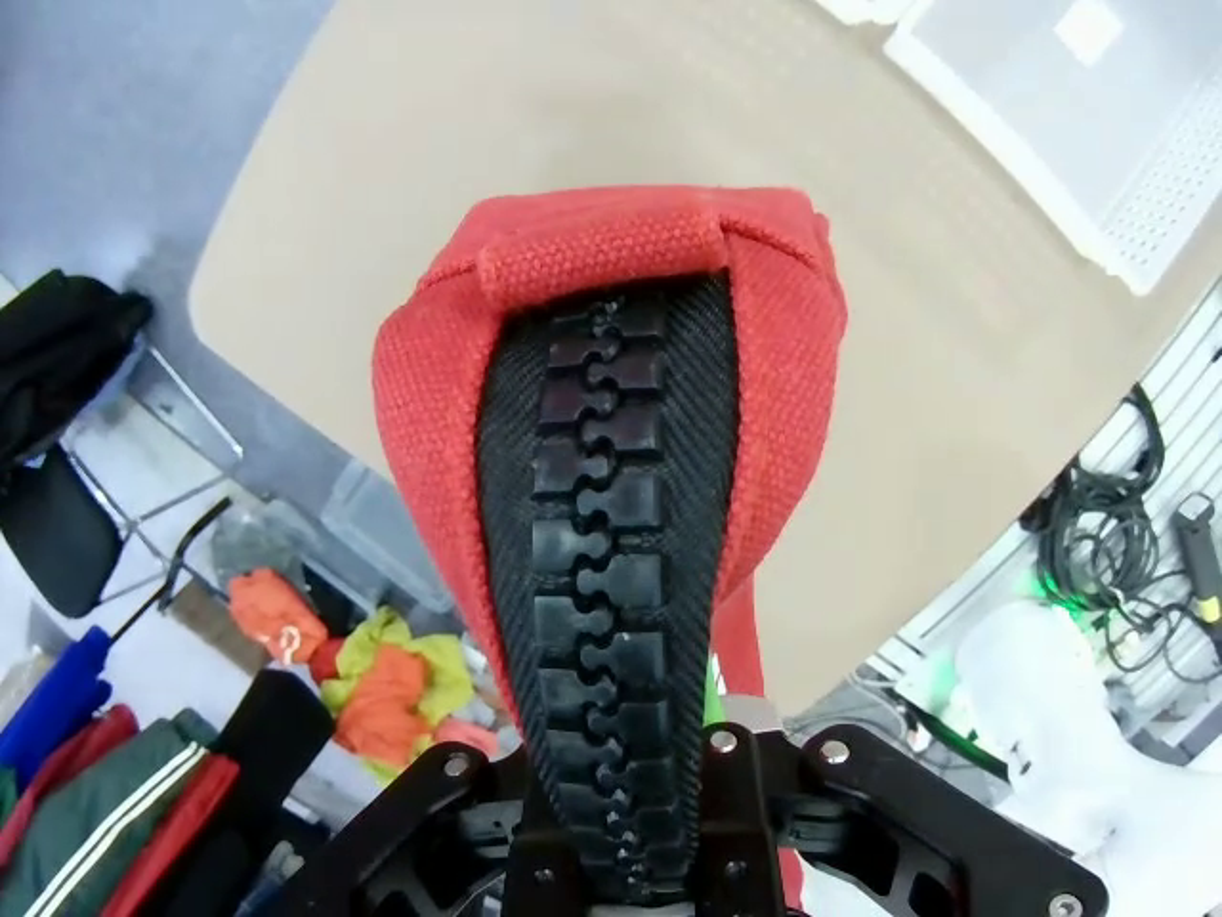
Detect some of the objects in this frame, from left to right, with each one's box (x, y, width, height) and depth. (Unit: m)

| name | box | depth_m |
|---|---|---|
| dark green garment | [0, 711, 216, 206] | 0.754 |
| black backpack | [0, 271, 153, 214] | 1.129 |
| orange cloth | [229, 567, 99, 98] | 1.470 |
| yellow cloth | [321, 608, 153, 118] | 1.528 |
| clear plastic box | [323, 460, 130, 151] | 1.592 |
| orange cloth | [336, 646, 94, 124] | 1.474 |
| white plastic basket | [886, 0, 336, 294] | 0.329 |
| black cable coil | [1025, 384, 140, 227] | 0.583 |

